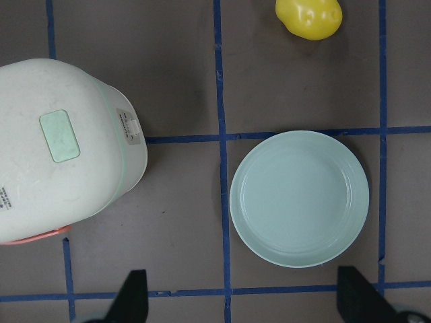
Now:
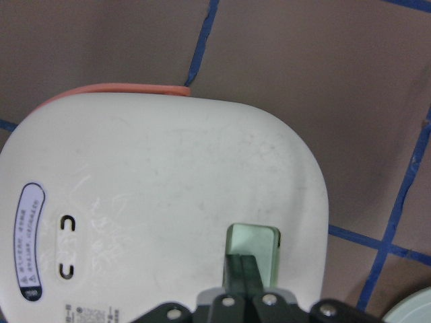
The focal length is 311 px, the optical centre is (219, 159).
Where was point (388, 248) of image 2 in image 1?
[225, 137]
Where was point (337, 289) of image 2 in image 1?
[204, 177]
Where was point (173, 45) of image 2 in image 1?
[32, 52]
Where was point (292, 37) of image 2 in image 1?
[110, 19]
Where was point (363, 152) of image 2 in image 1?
[185, 79]
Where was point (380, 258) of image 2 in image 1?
[222, 145]
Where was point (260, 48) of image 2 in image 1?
[92, 34]
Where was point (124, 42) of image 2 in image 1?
out of view
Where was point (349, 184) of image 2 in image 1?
[184, 104]
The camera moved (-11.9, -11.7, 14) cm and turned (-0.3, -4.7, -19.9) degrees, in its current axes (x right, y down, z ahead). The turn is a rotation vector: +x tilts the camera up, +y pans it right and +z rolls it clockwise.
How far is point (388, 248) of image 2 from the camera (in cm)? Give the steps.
In image 1: (225, 137)
Lens distortion: small
With the camera's turn undone = (225, 137) rotated by (0.3, 4.7, 19.9) degrees = (258, 143)
Disparity in x = 258 - 388 = -130 px
Pixels from centre = 258 - 219 = 39 px
Depth = (focal length * move right - pixels from centre * move ahead) / disparity = (311 * (-11.9) - 39 * 14) / (-130) = (-3700.9 - 546) / (-130) = -4246.9 / (-130) = 32.7 cm
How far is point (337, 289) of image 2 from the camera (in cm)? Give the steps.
In image 1: (204, 177)
Lens distortion: small
With the camera's turn undone = (204, 177) rotated by (0.3, 4.7, 19.9) degrees = (224, 174)
Disparity in y = 174 - 289 = -115 px
Pixels from centre = 174 - 159 = 15 px
Depth = (focal length * move down - pixels from centre * move ahead) / disparity = (311 * (-11.7) - 15 * 14) / (-115) = (-3638.7 - 210) / (-115) = -3848.7 / (-115) = 33.5 cm
